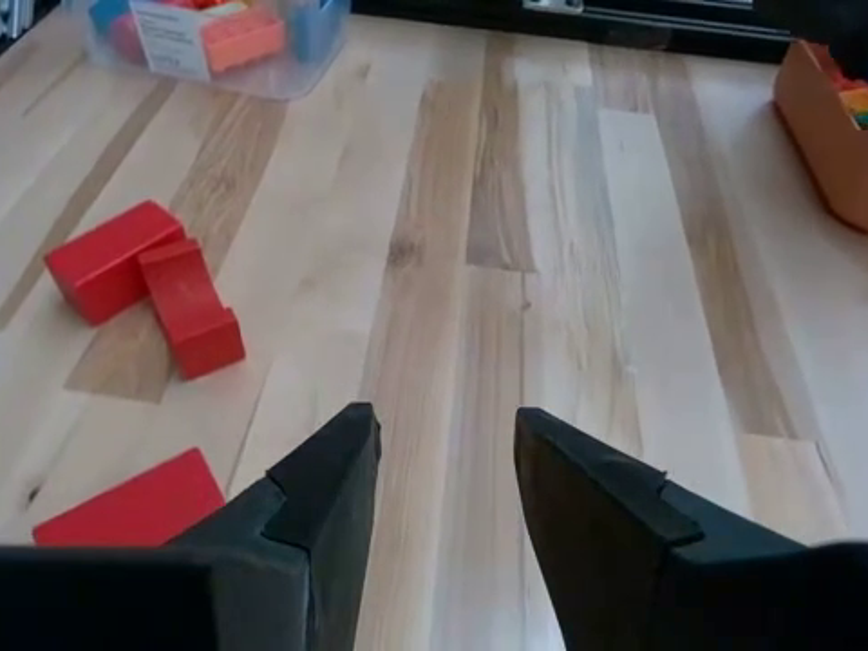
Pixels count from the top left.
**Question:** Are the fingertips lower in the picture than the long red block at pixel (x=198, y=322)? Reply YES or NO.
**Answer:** YES

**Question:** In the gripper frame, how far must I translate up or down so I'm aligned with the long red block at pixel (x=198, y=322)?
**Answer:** down: 1.3 inches

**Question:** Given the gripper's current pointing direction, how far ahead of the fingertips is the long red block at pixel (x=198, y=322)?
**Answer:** approximately 6.0 inches

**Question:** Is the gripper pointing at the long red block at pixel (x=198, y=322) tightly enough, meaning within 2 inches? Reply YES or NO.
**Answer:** NO

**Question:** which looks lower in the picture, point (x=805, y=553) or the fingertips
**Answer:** point (x=805, y=553)

